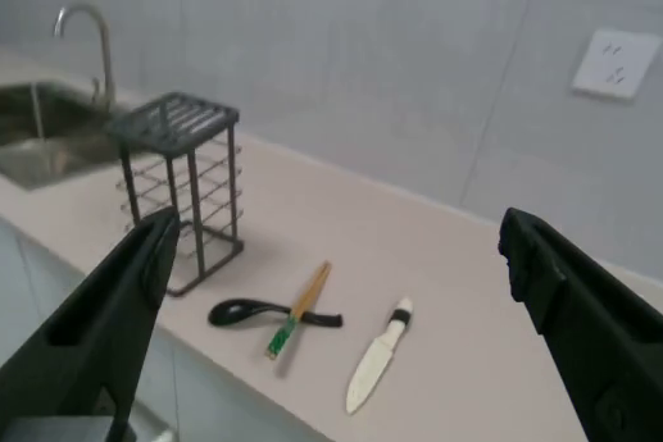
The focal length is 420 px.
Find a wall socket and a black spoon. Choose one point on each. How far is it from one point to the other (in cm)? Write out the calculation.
Wall socket: pixel (613, 64), depth ≈ 66.0 cm
Black spoon: pixel (251, 311), depth ≈ 50.3 cm
Offset in the image plane ≈ 66.6 cm
Depth offset = 66.0 - 50.3 = 15.7 cm
Total distance = √(offset in the image plane² + depth offset²) = √(66.6² + 15.7²) = 68.4 cm
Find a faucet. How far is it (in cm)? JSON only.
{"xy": [107, 62], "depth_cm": 106.8}
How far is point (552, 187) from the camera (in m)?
0.776
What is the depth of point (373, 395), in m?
0.448
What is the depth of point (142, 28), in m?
1.150
